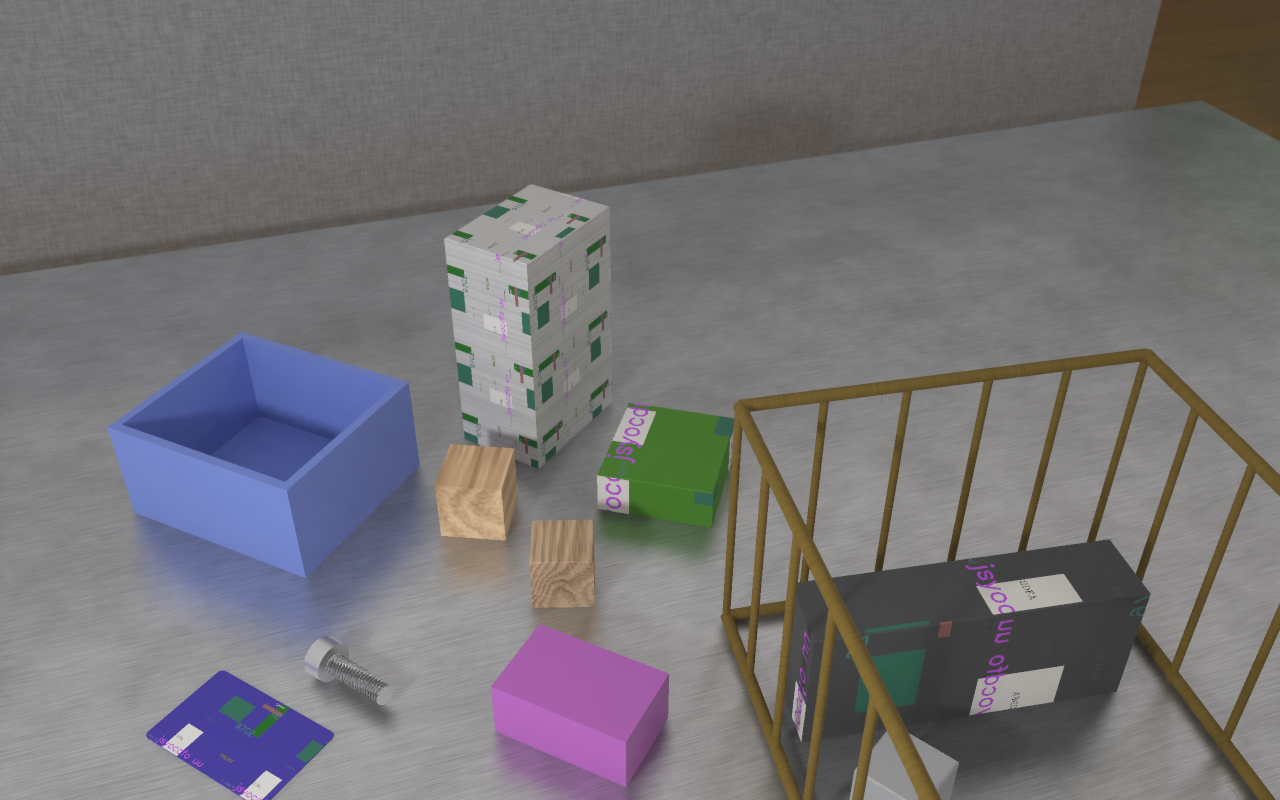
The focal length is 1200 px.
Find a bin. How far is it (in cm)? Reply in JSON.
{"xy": [274, 436], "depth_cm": 84.1}
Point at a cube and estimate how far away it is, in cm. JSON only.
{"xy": [477, 492], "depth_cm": 73.8}
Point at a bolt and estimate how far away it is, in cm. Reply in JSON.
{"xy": [338, 665], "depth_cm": 65.3}
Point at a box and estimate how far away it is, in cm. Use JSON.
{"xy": [971, 635], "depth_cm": 60.7}
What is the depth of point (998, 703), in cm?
64.5
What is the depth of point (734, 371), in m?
0.914
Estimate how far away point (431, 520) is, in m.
0.774
